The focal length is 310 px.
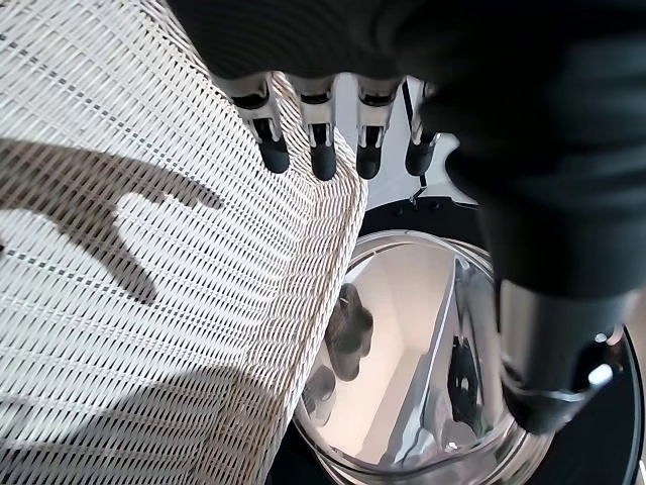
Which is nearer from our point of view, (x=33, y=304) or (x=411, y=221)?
(x=33, y=304)

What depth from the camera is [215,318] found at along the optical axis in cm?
28.6

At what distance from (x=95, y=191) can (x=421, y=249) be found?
30.0 cm

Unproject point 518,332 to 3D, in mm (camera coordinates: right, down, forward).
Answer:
(42, 16, 70)

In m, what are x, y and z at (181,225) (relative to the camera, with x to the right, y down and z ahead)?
(-0.124, -0.029, 0.257)

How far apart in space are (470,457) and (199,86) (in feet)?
1.287

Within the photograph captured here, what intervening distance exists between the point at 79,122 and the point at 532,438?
0.417 m

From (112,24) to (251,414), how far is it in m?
0.321

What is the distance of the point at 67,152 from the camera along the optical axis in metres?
0.196

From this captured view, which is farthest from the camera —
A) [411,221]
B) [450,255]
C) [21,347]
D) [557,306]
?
[411,221]

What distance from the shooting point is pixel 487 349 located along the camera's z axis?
321 millimetres

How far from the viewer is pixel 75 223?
20.2 centimetres

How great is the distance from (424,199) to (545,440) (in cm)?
29.6

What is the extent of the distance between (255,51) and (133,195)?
7.93 inches

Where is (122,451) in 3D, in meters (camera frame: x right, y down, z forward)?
(-0.156, 0.142, 0.232)

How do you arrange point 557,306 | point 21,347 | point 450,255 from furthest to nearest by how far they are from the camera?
point 450,255
point 21,347
point 557,306

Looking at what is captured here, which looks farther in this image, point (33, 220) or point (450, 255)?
point (450, 255)

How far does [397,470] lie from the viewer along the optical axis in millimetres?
287

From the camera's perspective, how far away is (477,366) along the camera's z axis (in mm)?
318

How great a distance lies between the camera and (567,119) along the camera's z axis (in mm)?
47

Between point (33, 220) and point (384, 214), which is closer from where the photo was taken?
point (33, 220)

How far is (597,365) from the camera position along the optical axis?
0.221 ft

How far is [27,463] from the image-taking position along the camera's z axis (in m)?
0.189
